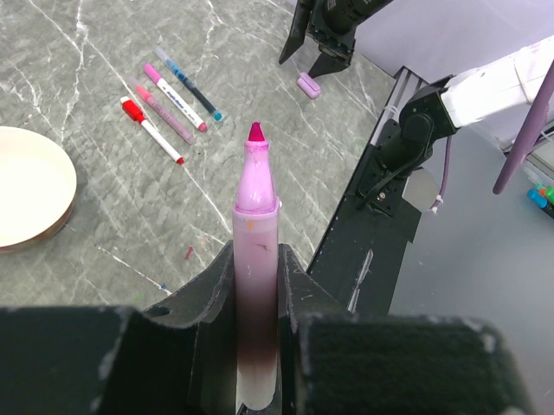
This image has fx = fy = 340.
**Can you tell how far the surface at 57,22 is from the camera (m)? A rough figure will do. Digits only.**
0.45

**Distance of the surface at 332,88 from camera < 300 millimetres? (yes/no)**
no

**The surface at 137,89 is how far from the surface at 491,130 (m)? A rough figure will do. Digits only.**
0.72

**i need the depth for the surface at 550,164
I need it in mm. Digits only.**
775

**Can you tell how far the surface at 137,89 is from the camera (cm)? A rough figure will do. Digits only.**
44

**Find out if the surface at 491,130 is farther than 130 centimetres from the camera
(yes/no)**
no

